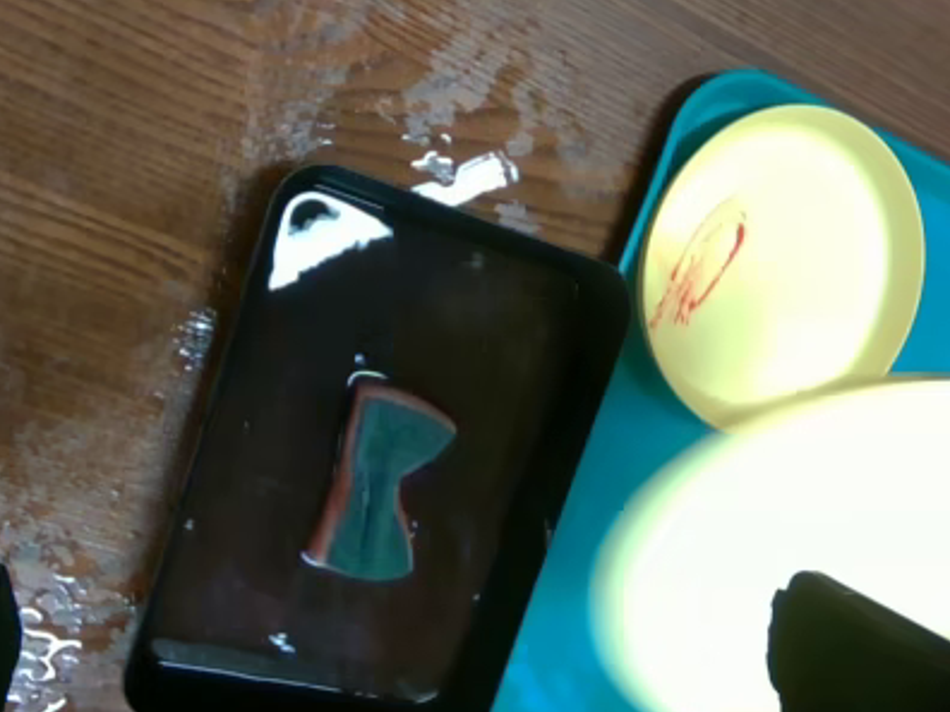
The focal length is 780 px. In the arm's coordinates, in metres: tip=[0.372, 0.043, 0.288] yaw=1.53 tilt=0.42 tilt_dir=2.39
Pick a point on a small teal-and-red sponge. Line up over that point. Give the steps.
Small teal-and-red sponge: pixel (382, 473)
Going straight down, the gripper lands at: (225, 314)
Gap right in the image ≈ 0.079 m
Gap up in the image ≈ -0.085 m
Image right, in the arm's axes = (cos(yaw), sin(yaw)) = (cos(1.53), sin(1.53)) = (0.041, 0.999)
Image up, in the arm's axes = (-sin(yaw), cos(yaw)) = (-0.999, 0.041)
Move = gap right * image right + gap up * image up = 0.079 * (0.041, 0.999) + (-0.085) * (-0.999, 0.041) = (0.088, 0.075) m
Goal = tip + move = (0.372, 0.043) + (0.088, 0.075) = (0.460, 0.118) m
Length of the move = sqrt(0.088^2 + 0.075^2) = 0.116 m
Lined up before the move (within 0.02 m)? 0.116 >= 0.02, so no
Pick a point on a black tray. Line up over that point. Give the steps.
Black tray: pixel (229, 595)
Going straight down, the gripper lands at: (225, 314)
Gap right in the image ≈ -0.001 m
Gap up in the image ≈ -0.144 m
Image right, in the arm's axes = (cos(yaw), sin(yaw)) = (cos(1.53), sin(1.53)) = (0.041, 0.999)
Image up, in the arm's axes = (-sin(yaw), cos(yaw)) = (-0.999, 0.041)
Move = gap right * image right + gap up * image up = -0.001 * (0.041, 0.999) + (-0.144) * (-0.999, 0.041) = (0.144, -0.007) m
Goal = tip + move = (0.372, 0.043) + (0.144, -0.007) = (0.516, 0.036) m
Length of the move = sqrt(0.144^2 + (-0.007)^2) = 0.144 m
Lined up before the move (within 0.02 m)? 0.144 >= 0.02, so no
